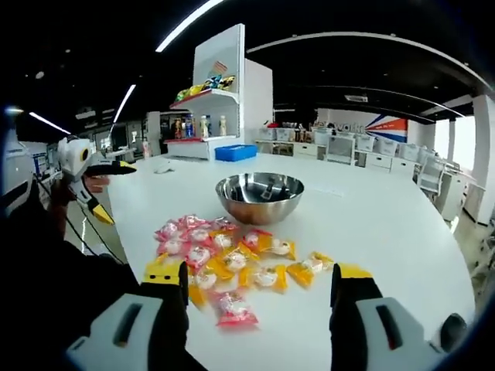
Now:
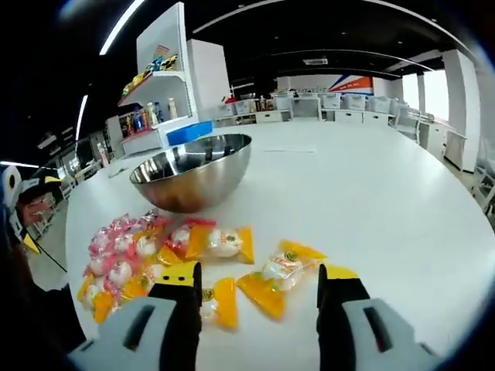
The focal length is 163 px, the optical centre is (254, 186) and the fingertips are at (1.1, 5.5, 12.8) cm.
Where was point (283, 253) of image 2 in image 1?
[314, 256]
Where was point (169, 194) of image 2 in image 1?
[246, 213]
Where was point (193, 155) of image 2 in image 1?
[258, 185]
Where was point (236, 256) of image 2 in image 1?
[286, 255]
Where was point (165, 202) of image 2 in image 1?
[241, 216]
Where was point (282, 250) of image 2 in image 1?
[313, 255]
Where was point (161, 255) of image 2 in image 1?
[238, 247]
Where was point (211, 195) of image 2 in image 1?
[273, 220]
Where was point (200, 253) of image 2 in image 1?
[265, 250]
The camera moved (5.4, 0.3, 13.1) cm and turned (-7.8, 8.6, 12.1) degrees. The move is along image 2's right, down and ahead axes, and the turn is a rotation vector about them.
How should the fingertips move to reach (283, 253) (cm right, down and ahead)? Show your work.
Same point in image 1: (314, 256)
Lens distortion: too large to triangulate
Depth by eye ~ 13.8 cm
Right of the camera ~ 2.6 cm
Down from the camera ~ 6.1 cm
Offset = (right, down, depth) - fingertips = (2.6, 6.1, 13.8) - (1.1, 5.5, 12.8) = (1.5, 0.6, 1.0) cm
Between the fingers? maybe
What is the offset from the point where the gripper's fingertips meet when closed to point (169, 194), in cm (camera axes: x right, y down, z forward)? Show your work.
Same point in image 1: (246, 213)
Lens distortion: too large to triangulate
Depth by eye ~ 16.2 cm
Right of the camera ~ -9.3 cm
Down from the camera ~ 0.9 cm
Offset = (right, down, depth) - fingertips = (-9.3, 0.9, 16.2) - (1.1, 5.5, 12.8) = (-10.4, -4.6, 3.4) cm
Between the fingers? no
